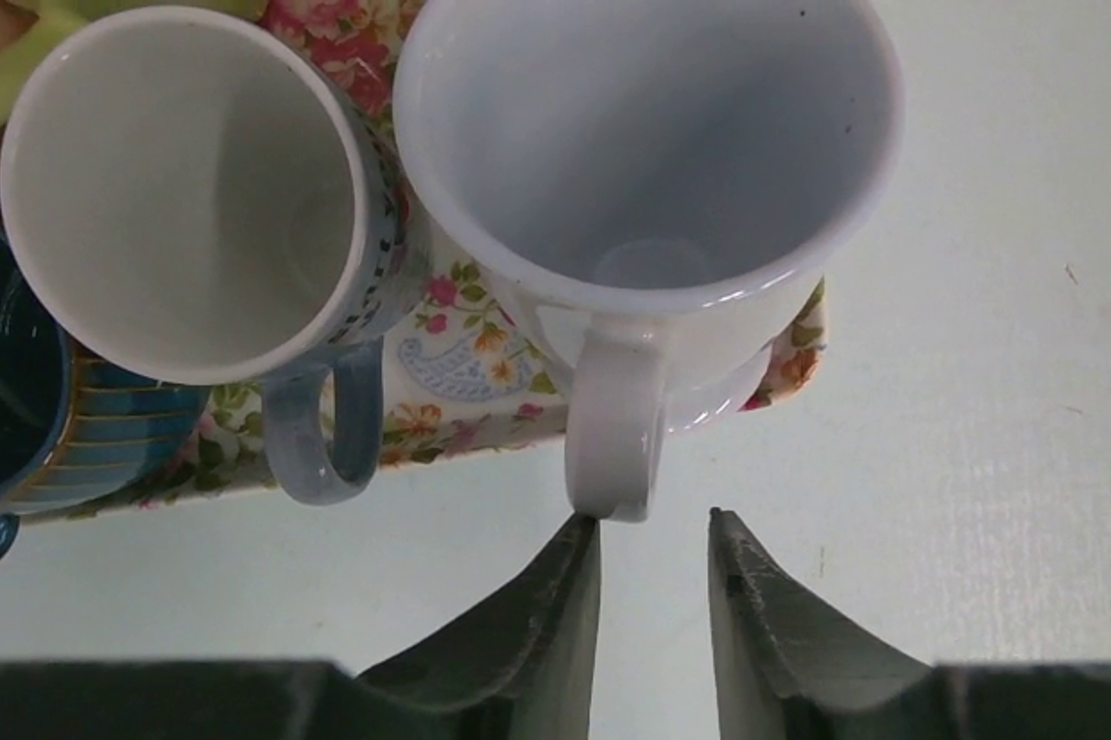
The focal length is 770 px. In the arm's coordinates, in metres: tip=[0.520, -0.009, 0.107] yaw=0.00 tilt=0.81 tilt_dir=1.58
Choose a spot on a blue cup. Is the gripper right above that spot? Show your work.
Blue cup: at (0, 384)
Where the gripper would land: (661, 475)
Gap right in the image ≈ -0.192 m
Gap up in the image ≈ 0.030 m
Image right, in the arm's axes = (cos(yaw), sin(yaw)) = (cos(0.00), sin(0.00)) = (1.000, 0.000)
Image up, in the arm's axes = (-sin(yaw), cos(yaw)) = (0.000, 1.000)
Move = gap right × image right + gap up × image up = -0.192 × (1.000, 0.000) + 0.030 × (0.000, 1.000) = (-0.192, 0.030) m
Goal = tip + move = (0.520, -0.009) + (-0.192, 0.030) = (0.328, 0.021) m
Distance to move = √((-0.192)² + 0.030²) = 0.194 m
Lined up (within 0.02 m)? 0.194 ≥ 0.02, so no
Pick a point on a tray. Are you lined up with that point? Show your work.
Tray: at (470, 393)
Where the gripper would land: (661, 475)
Gap right in the image ≈ -0.058 m
Gap up in the image ≈ 0.026 m
Image right, in the arm's axes = (cos(yaw), sin(yaw)) = (cos(0.00), sin(0.00)) = (1.000, 0.000)
Image up, in the arm's axes = (-sin(yaw), cos(yaw)) = (0.000, 1.000)
Move = gap right × image right + gap up × image up = -0.058 × (1.000, 0.000) + 0.026 × (0.000, 1.000) = (-0.058, 0.026) m
Goal = tip + move = (0.520, -0.009) + (-0.058, 0.026) = (0.462, 0.017) m
Distance to move = √((-0.058)² + 0.026²) = 0.064 m
Lined up (within 0.02 m)? 0.064 ≥ 0.02, so no
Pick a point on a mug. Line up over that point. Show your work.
Mug: at (206, 210)
Where the gripper would land: (661, 475)
Gap right in the image ≈ -0.113 m
Gap up in the image ≈ 0.073 m
Image right, in the arm's axes = (cos(yaw), sin(yaw)) = (cos(0.00), sin(0.00)) = (1.000, 0.000)
Image up, in the arm's axes = (-sin(yaw), cos(yaw)) = (0.000, 1.000)
Move = gap right × image right + gap up × image up = -0.113 × (1.000, 0.000) + 0.073 × (0.000, 1.000) = (-0.113, 0.073) m
Goal = tip + move = (0.520, -0.009) + (-0.113, 0.073) = (0.407, 0.064) m
Distance to move = √((-0.113)² + 0.073²) = 0.135 m
Lined up to begin with (within 0.02 m)? 0.135 ≥ 0.02, so no
